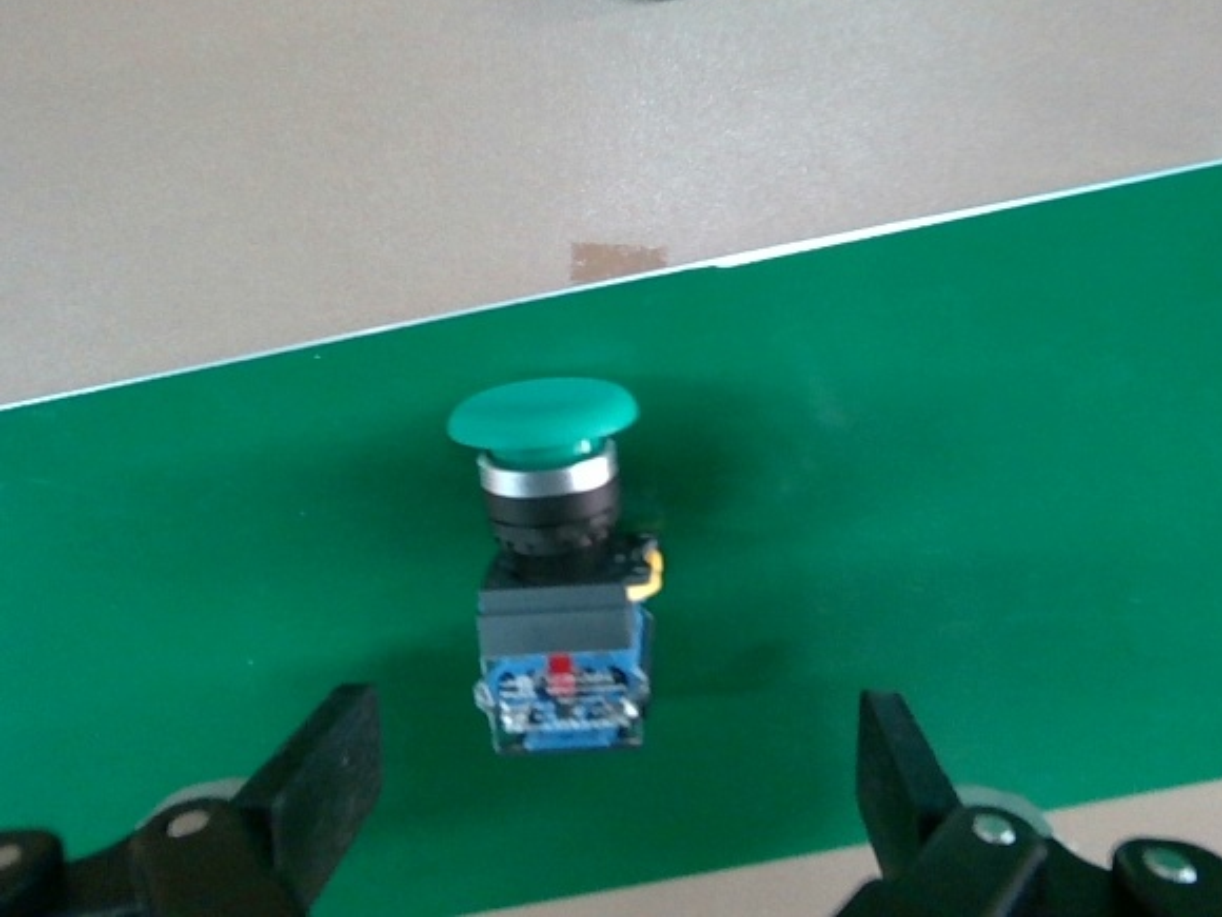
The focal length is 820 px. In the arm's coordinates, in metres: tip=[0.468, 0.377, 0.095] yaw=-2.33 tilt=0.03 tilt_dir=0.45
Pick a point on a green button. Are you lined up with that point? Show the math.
Green button: at (536, 422)
Spot straight below the gripper: (625, 711)
Offset right in the picture ~ -0.018 m
Offset up in the picture ~ 0.057 m
Picture right, in the arm's axes = (cos(yaw), sin(yaw)) = (cos(-2.33), sin(-2.33)) = (-0.688, -0.725)
Picture up, in the arm's axes = (-sin(yaw), cos(yaw)) = (0.725, -0.688)
Move = offset right * picture right + offset up * picture up = -0.018 * (-0.688, -0.725) + 0.057 * (0.725, -0.688) = (0.054, -0.026) m
Goal = tip + move = (0.468, 0.377) + (0.054, -0.026) = (0.522, 0.351) m
Length of the move = sqrt(0.054**2 + (-0.026)**2) = 0.060 m
Lined up (within 0.02 m)? 0.060 >= 0.02, so no
